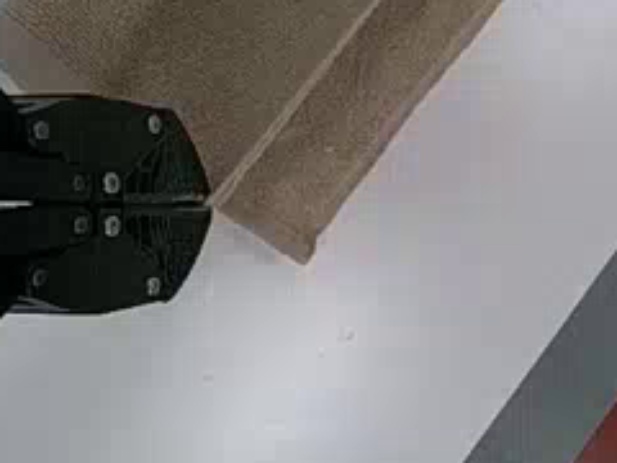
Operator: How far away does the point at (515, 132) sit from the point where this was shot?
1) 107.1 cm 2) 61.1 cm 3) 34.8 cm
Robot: 3) 34.8 cm
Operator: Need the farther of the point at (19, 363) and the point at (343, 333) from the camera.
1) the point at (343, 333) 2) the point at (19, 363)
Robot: 1) the point at (343, 333)
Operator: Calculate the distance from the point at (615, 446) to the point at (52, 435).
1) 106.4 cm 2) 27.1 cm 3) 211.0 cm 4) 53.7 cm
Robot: 3) 211.0 cm
